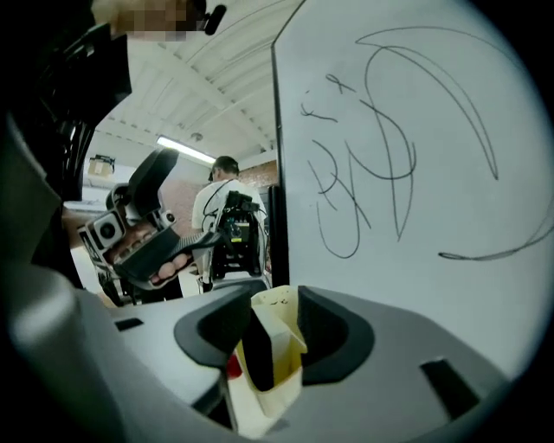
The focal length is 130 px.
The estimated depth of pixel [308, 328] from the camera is 78 millimetres.
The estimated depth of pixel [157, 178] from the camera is 121 millimetres.
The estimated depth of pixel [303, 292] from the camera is 90 millimetres.
